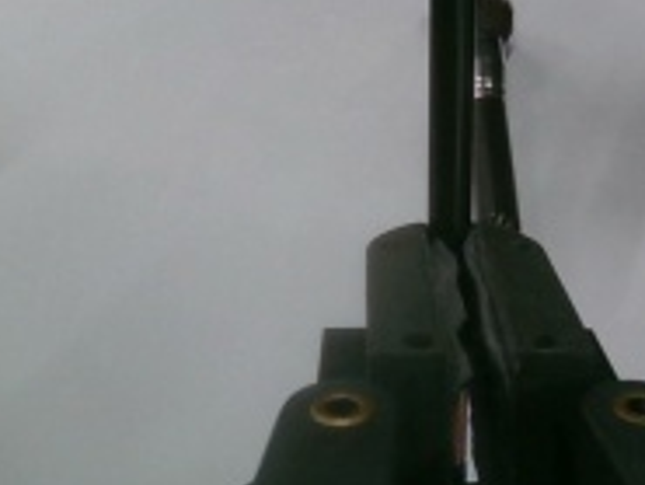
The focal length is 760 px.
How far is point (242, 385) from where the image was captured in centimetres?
23.0

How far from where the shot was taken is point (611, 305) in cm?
27.7

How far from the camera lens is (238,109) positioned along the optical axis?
31.8cm

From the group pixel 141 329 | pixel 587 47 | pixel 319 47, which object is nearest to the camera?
pixel 141 329

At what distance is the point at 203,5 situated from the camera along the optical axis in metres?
0.366

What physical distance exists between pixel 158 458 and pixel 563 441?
0.160 metres

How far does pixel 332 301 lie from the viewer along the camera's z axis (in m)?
0.258

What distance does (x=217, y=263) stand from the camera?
0.856ft

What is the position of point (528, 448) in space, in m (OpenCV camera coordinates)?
(0.020, 0.020, 0.073)

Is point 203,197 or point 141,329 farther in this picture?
point 203,197

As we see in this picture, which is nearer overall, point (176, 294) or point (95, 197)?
point (176, 294)

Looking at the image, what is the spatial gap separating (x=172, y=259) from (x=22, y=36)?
0.138m

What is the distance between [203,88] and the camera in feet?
1.062

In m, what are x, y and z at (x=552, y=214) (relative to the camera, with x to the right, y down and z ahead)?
(0.095, -0.011, 0.306)

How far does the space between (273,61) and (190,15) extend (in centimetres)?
4.9

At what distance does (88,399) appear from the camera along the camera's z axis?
0.219 metres

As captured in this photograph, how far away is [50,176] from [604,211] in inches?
8.65

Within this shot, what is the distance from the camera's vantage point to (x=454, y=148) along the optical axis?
0.081 meters

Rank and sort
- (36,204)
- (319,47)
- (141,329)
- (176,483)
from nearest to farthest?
(176,483) → (141,329) → (36,204) → (319,47)

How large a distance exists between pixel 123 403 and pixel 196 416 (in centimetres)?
2.1

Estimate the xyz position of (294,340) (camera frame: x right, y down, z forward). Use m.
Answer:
(-0.008, 0.031, 0.244)

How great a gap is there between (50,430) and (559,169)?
0.228m

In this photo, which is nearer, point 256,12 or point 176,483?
point 176,483
